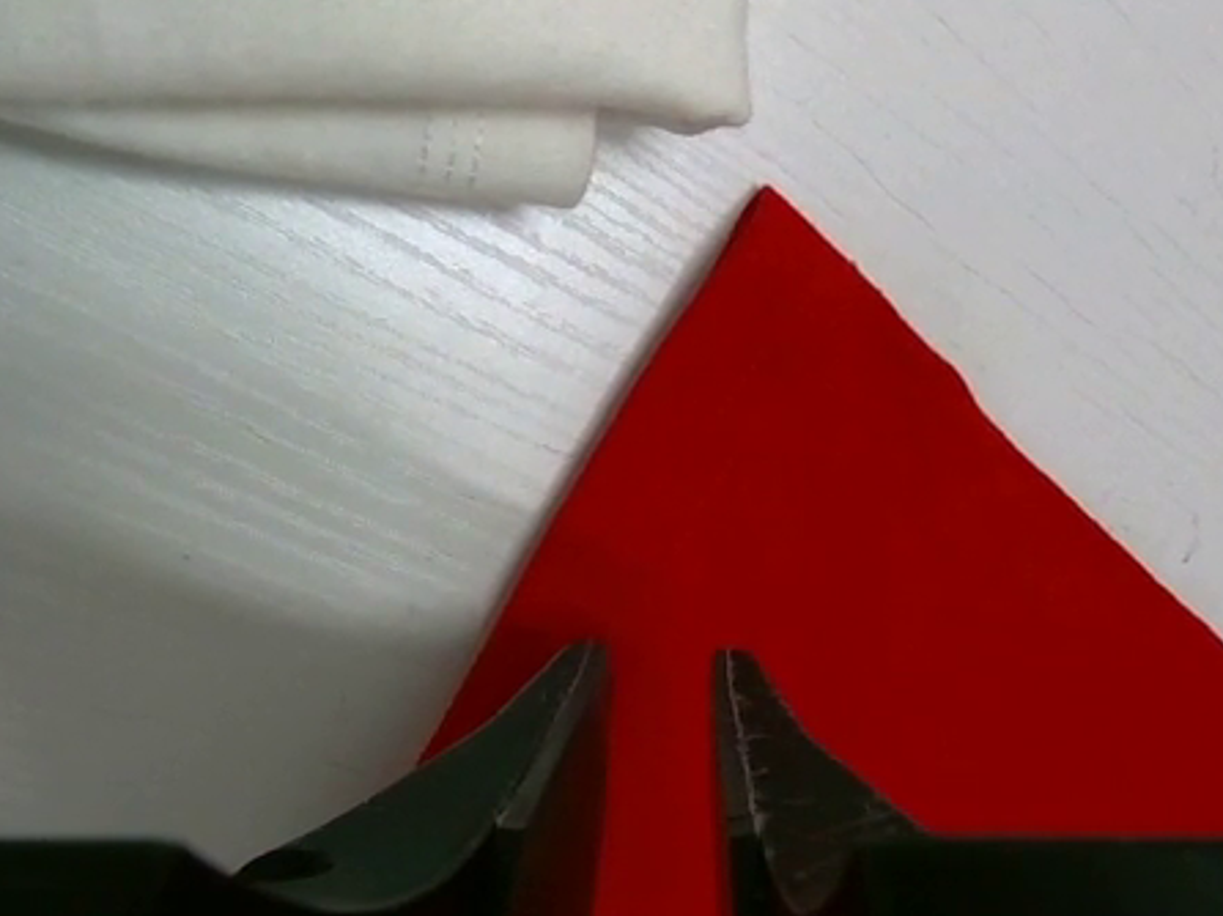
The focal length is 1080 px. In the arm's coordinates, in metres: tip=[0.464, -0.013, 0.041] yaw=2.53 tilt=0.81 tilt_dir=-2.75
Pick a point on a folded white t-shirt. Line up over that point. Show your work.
Folded white t-shirt: at (305, 23)
Going straight down, the gripper lands at: (582, 622)
Offset right in the image ≈ -0.041 m
Offset up in the image ≈ 0.079 m
Image right, in the arm's axes = (cos(yaw), sin(yaw)) = (cos(2.53), sin(2.53)) = (-0.819, 0.574)
Image up, in the arm's axes = (-sin(yaw), cos(yaw)) = (-0.574, -0.819)
Move = offset right × image right + offset up × image up = -0.041 × (-0.819, 0.574) + 0.079 × (-0.574, -0.819) = (-0.012, -0.088) m
New position = tip + move = (0.464, -0.013) + (-0.012, -0.088) = (0.452, -0.101) m
Distance to move = √((-0.012)² + (-0.088)²) = 0.089 m
Already lined up (within 0.02 m)? 0.089 ≥ 0.02, so no
